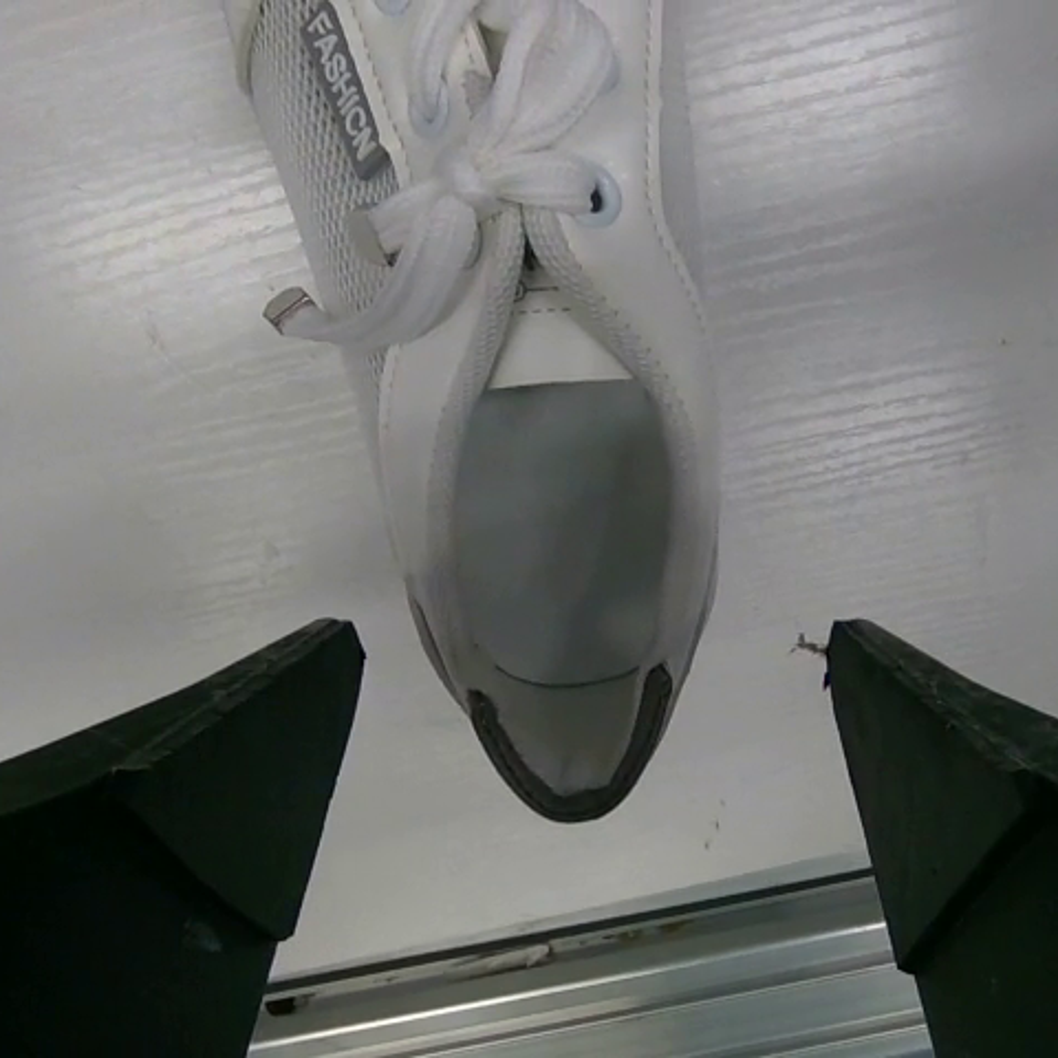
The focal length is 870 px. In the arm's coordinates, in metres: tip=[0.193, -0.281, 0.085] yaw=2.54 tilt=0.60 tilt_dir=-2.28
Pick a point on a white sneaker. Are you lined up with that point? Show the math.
White sneaker: pixel (483, 159)
Going straight down, the gripper lands at: (582, 520)
Error right in the image ≈ -0.014 m
Error up in the image ≈ 0.075 m
Image right, in the arm's axes = (cos(yaw), sin(yaw)) = (cos(2.54), sin(2.54)) = (-0.824, 0.566)
Image up, in the arm's axes = (-sin(yaw), cos(yaw)) = (-0.566, -0.824)
Move = error right × image right + error up × image up = -0.014 × (-0.824, 0.566) + 0.075 × (-0.566, -0.824) = (-0.031, -0.070) m
Target = tip + move = (0.193, -0.281) + (-0.031, -0.070) = (0.162, -0.351) m
Length of the move = √((-0.031)² + (-0.070)²) = 0.077 m
Lined up (within 0.02 m)? 0.077 ≥ 0.02, so no
